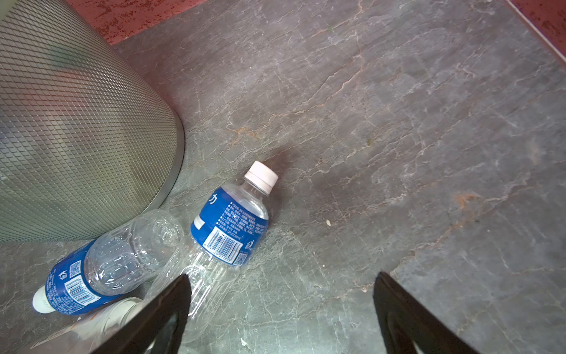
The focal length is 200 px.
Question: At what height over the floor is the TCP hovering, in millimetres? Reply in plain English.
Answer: I'd estimate 121 mm.

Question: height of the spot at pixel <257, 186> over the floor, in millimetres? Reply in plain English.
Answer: It's 43 mm up.

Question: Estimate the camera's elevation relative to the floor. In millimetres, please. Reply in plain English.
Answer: The camera is at 223 mm.

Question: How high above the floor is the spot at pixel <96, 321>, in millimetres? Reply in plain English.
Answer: Its height is 49 mm.

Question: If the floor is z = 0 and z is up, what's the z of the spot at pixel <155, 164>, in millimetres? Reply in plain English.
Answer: Its height is 37 mm.

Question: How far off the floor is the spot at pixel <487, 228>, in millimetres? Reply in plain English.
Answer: It's 0 mm up.

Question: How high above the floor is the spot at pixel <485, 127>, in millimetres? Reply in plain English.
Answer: It's 0 mm up.

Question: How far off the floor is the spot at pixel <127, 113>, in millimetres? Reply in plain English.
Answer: Its height is 87 mm.

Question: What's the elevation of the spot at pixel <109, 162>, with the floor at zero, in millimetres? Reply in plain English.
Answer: It's 82 mm up.

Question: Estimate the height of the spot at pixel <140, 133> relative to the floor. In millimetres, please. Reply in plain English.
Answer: It's 67 mm up.

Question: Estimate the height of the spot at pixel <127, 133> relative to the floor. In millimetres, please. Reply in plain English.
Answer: Its height is 80 mm.

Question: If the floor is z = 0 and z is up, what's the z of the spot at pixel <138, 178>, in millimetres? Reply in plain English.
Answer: It's 48 mm up.

